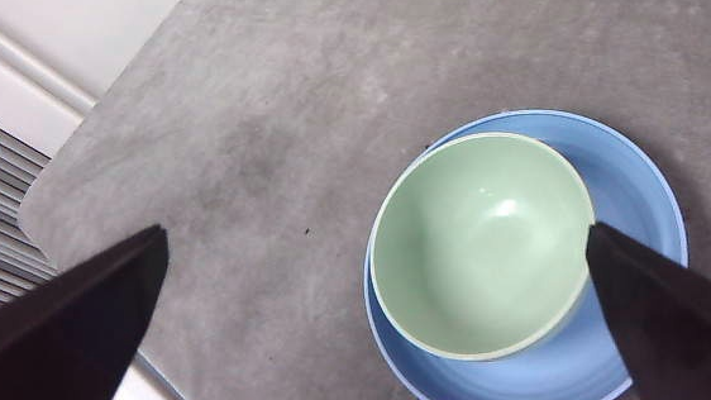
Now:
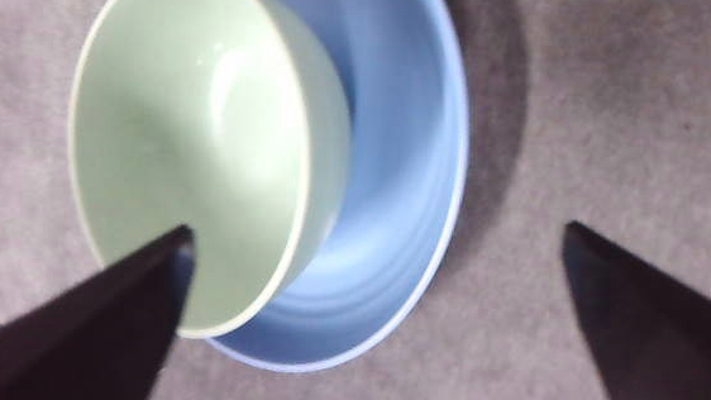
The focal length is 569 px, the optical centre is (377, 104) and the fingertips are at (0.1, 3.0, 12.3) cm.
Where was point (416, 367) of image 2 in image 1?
out of view
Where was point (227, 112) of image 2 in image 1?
[481, 233]
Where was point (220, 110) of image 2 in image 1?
[476, 231]
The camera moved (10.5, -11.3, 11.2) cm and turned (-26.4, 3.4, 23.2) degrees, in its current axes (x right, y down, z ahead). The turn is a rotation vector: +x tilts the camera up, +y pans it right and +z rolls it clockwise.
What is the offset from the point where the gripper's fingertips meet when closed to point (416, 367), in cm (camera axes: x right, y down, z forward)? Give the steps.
Match in image 1: out of view, so can't triangulate
Depth by eye ≈ 22.6 cm
Right of the camera = (x − centre x) × depth / focal length = (416 − 377) × 22.6 / 569 = 1.5 cm
Down from the camera = (y − centre y) × depth / focal length = (367 − 104) × 22.6 / 569 = 10.4 cm
Offset = (right, down, depth) − fingertips = (1.5, 10.4, 22.6) − (0.1, 3.0, 12.3) = (1.4, 7.4, 10.3) cm
If I closed now, would that point be between the fingertips? no
